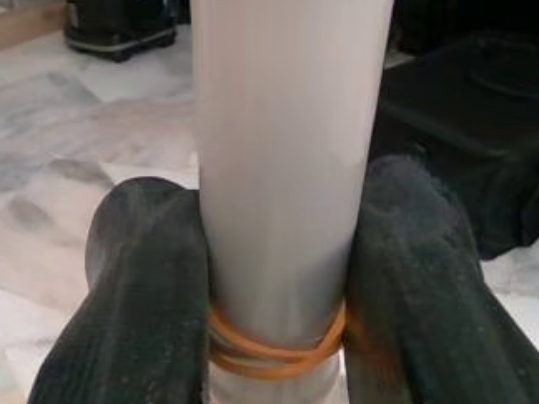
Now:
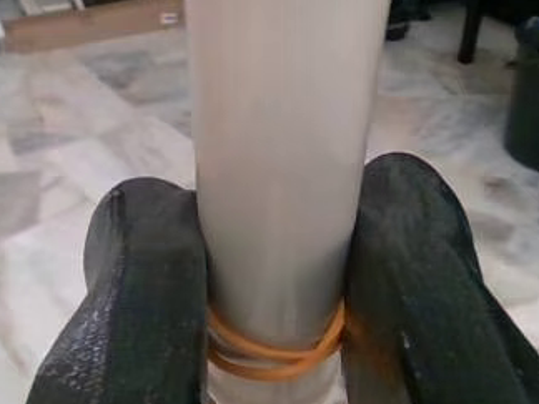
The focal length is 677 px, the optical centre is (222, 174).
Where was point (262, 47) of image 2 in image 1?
moved
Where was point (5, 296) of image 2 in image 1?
out of view
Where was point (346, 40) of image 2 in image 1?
on the gripper
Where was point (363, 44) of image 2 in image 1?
on the gripper
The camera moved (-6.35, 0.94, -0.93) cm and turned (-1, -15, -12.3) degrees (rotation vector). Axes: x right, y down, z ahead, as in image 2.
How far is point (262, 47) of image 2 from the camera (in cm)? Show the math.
In image 1: it moved, so can't triangulate
Depth by eye ≈ 6.6 cm
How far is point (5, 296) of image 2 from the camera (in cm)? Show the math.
In image 1: out of view, so can't triangulate
Depth by eye ≈ 114.6 cm
